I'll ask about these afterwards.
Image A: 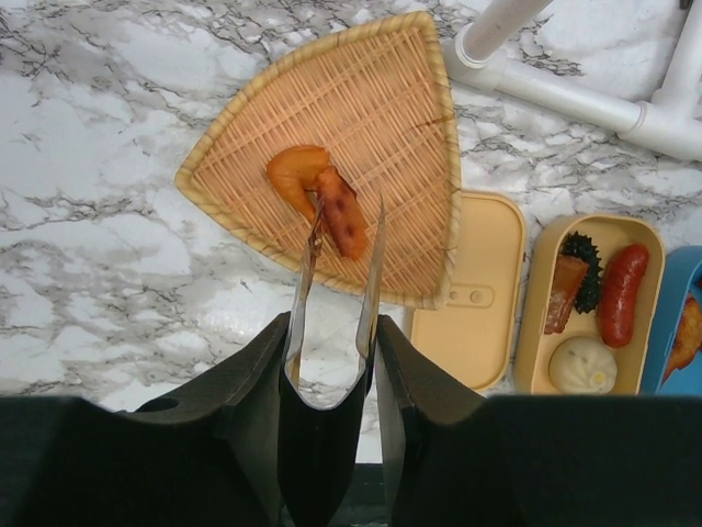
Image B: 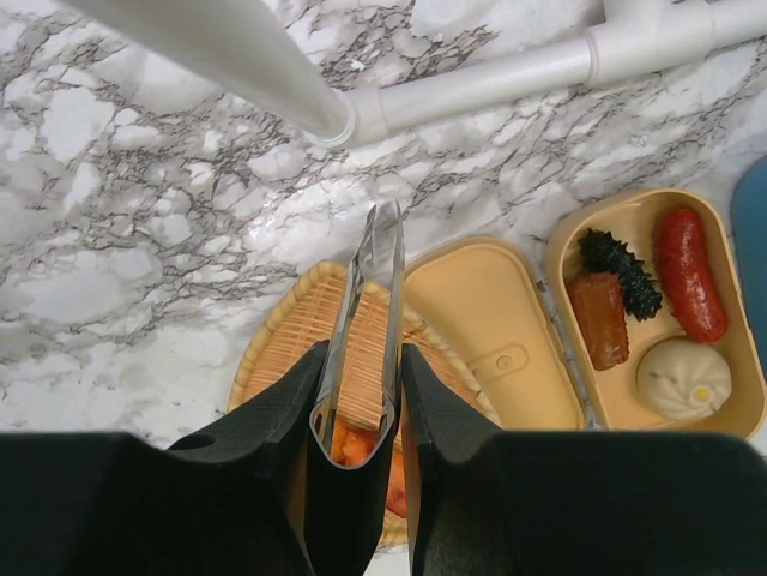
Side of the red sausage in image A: right.
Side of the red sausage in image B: right.
